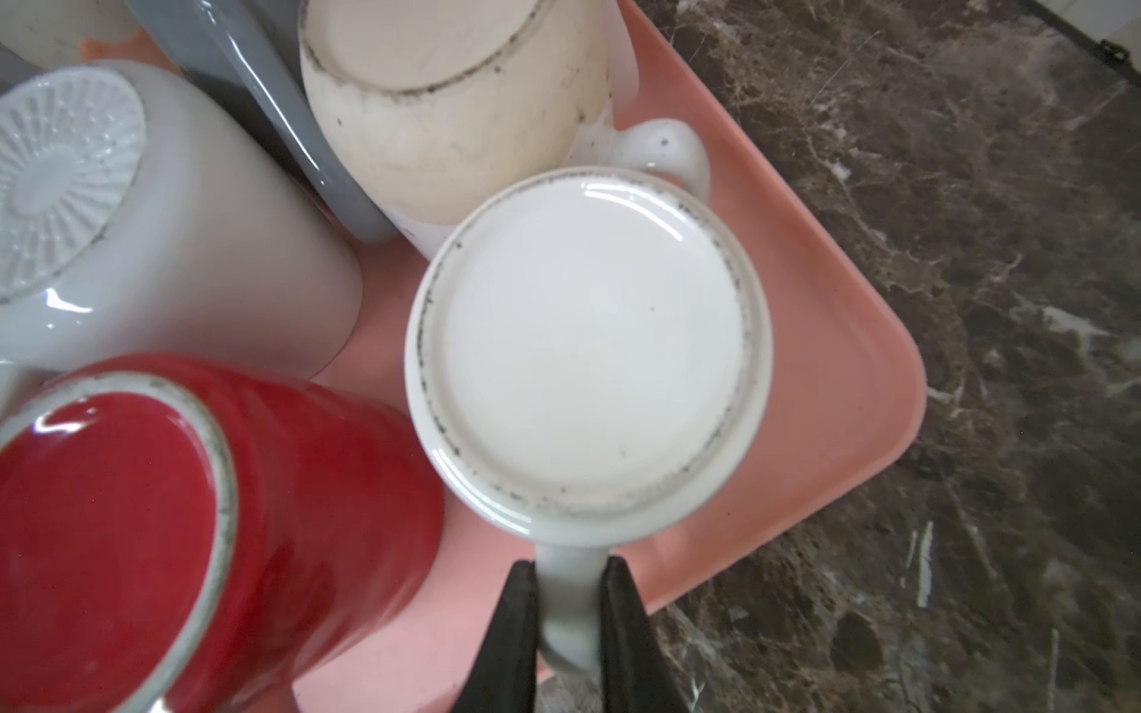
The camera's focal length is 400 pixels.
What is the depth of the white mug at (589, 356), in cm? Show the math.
Real size ≈ 7.3 cm
Edge pixels: (479, 513), (700, 200)
Size in the image = √((700 − 479)² + (513 − 200)²) = 383 px
Depth = focal length × real size / size in the image = 400 × 7.3 / 383 = 7.6 cm
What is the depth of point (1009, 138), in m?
0.167
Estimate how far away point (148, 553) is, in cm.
8.1
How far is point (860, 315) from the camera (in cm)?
14.9
